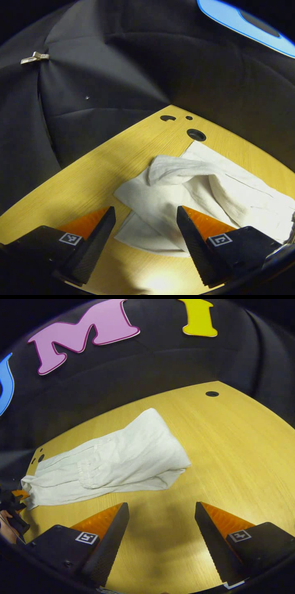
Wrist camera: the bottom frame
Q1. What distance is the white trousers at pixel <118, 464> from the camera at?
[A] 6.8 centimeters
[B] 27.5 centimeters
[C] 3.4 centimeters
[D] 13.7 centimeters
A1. B

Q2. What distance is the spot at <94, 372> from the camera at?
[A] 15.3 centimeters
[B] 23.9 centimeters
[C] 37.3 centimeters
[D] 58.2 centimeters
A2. C

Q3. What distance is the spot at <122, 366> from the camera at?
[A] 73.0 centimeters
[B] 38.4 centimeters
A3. B

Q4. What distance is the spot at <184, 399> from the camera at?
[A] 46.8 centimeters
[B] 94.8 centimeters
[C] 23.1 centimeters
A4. A

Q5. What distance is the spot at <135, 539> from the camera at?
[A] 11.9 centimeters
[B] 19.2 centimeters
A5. B

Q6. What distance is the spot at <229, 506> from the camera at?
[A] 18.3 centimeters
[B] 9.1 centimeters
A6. A

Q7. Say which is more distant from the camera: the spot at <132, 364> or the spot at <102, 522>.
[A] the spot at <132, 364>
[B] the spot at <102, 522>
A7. A

